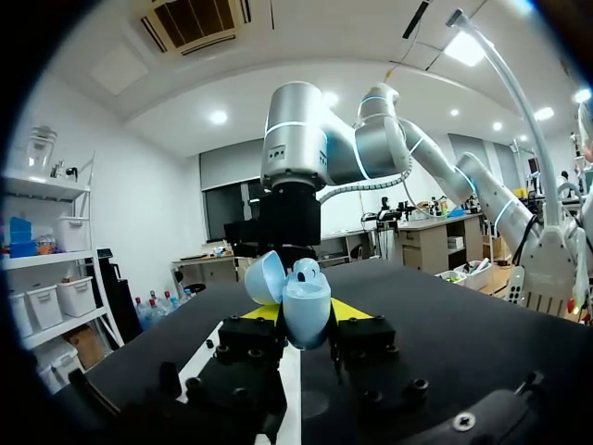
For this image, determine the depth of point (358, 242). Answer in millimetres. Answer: 2559 mm
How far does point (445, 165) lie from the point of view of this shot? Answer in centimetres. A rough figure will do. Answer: 48 cm
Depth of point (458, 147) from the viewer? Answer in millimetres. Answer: 2756 mm
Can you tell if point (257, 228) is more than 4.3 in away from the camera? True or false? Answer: True
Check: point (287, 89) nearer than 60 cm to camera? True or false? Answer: True
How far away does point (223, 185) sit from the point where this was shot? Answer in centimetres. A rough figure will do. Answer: 290 cm
